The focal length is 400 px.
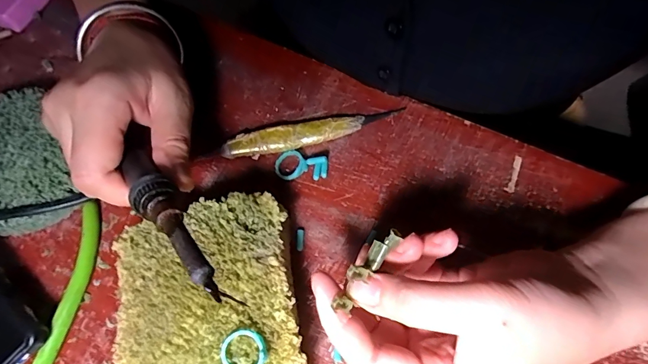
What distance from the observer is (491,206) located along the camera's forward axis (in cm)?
26.2

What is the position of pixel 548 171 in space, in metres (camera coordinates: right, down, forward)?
(0.154, -0.007, 0.268)

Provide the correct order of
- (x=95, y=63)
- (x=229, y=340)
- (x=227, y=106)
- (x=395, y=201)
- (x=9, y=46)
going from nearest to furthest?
(x=229, y=340) → (x=95, y=63) → (x=395, y=201) → (x=227, y=106) → (x=9, y=46)

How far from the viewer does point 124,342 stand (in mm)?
201

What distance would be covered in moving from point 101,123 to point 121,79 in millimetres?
27

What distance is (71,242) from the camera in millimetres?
267

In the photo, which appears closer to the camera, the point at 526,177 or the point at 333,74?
the point at 526,177

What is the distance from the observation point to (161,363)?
7.79 inches

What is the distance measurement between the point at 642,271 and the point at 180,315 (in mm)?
228

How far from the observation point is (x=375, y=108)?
297 millimetres

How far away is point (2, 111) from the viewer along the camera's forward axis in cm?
28.4

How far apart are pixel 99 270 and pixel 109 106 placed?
0.369 ft

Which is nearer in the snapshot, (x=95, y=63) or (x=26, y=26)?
(x=95, y=63)

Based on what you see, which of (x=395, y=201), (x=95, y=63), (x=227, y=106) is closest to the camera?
(x=95, y=63)

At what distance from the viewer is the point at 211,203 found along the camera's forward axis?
0.770 feet

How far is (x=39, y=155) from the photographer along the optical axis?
266 mm

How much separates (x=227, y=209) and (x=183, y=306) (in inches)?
2.28

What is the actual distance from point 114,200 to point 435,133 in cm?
20.9

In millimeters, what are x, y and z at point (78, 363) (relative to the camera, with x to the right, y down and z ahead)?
(-145, 107, 237)

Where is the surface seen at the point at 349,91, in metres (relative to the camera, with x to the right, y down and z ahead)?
(0.020, -0.069, 0.303)

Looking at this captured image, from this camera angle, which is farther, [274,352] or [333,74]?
[333,74]

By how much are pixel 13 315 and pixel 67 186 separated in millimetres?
82

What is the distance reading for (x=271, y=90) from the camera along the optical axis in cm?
30.8
